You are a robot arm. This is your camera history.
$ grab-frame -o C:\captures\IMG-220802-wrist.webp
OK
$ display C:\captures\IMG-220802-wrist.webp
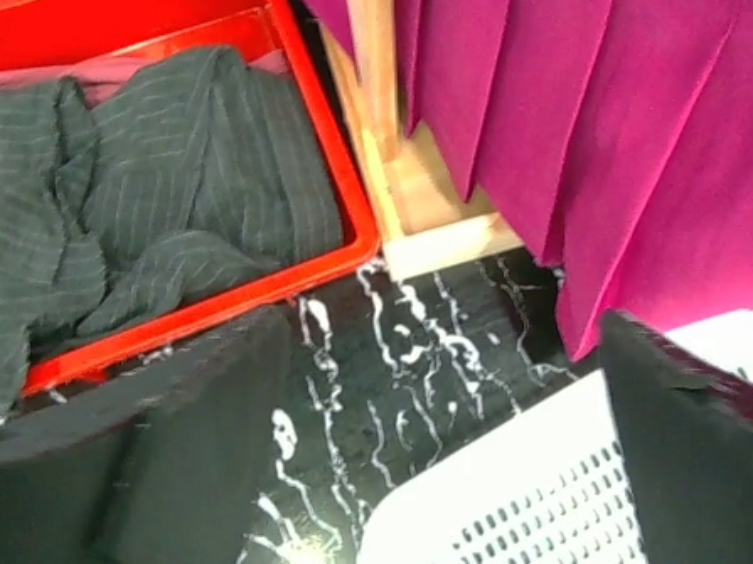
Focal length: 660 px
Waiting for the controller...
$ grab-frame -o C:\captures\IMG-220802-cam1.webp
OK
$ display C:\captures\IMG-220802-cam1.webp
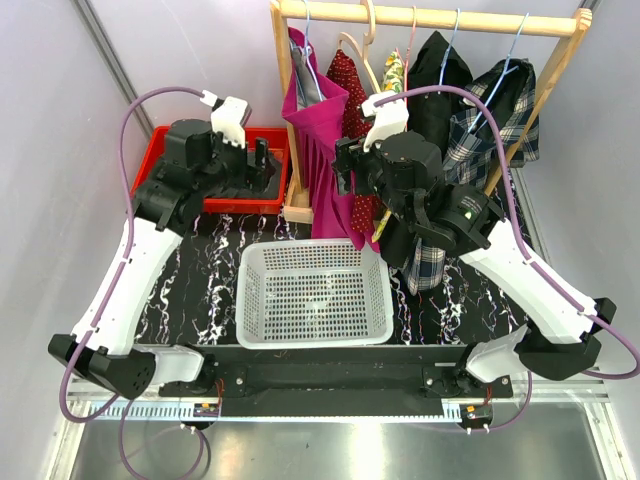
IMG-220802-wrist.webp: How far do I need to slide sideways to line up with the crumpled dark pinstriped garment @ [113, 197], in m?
0.245 m left
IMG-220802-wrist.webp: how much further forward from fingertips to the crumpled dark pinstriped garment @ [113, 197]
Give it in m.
0.245 m
